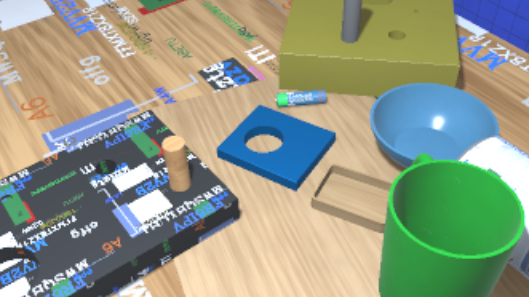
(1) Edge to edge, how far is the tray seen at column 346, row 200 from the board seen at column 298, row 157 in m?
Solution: 0.015
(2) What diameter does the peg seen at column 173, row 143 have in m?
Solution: 0.018
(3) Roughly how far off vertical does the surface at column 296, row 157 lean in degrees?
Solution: 90
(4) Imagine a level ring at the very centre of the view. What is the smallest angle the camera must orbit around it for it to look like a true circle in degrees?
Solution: 46
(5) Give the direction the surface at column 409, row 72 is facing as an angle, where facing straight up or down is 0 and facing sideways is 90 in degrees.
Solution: 90
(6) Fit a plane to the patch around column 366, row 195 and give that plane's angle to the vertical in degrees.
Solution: 90
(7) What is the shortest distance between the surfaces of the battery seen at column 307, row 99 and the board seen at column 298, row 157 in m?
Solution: 0.013
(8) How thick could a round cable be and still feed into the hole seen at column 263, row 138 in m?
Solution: 0.038
